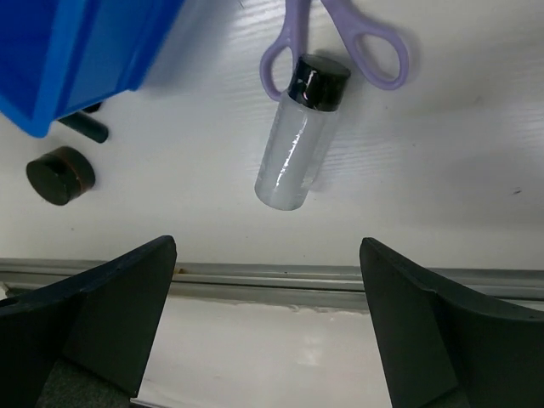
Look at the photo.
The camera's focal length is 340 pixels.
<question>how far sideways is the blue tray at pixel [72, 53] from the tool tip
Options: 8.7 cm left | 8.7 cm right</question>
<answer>8.7 cm left</answer>
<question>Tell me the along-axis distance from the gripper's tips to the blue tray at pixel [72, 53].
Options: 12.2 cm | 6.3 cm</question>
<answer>6.3 cm</answer>
